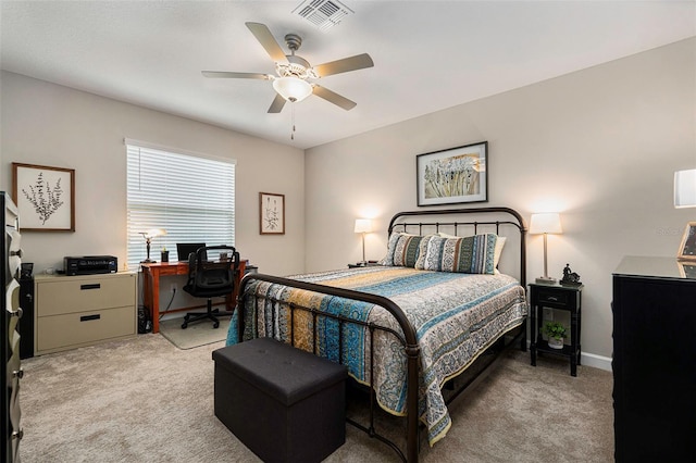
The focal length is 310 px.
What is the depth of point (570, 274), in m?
2.816
